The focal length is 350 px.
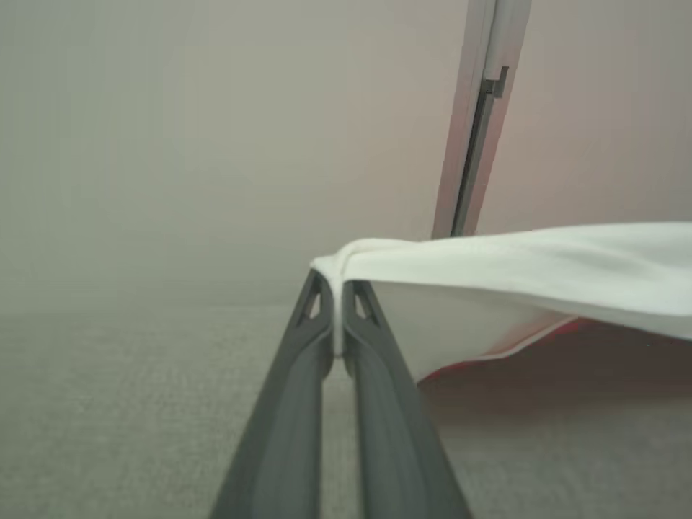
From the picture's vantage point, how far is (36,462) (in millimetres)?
174

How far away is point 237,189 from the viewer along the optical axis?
457 mm

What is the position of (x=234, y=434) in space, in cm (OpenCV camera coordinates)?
(-5.9, 9.3, 19.0)

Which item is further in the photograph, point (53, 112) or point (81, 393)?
point (53, 112)

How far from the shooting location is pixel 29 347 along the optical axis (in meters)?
0.260

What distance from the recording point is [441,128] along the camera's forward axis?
420 millimetres

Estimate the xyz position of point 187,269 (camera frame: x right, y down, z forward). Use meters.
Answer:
(-0.233, 0.015, 0.520)

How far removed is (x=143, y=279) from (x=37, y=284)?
179 mm

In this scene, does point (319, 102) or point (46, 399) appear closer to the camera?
point (46, 399)

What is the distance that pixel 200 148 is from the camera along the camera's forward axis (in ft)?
1.410

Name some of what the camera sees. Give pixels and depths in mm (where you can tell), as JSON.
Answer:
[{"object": "upright post", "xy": [477, 122], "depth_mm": 419}, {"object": "white cloth", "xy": [571, 267]}]

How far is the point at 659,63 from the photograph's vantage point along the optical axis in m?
0.376

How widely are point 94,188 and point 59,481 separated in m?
0.401

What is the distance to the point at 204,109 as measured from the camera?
0.407 m

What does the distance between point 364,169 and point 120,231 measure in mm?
350

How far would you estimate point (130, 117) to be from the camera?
411 millimetres

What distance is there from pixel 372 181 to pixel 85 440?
0.372 metres

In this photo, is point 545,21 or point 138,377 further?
point 545,21
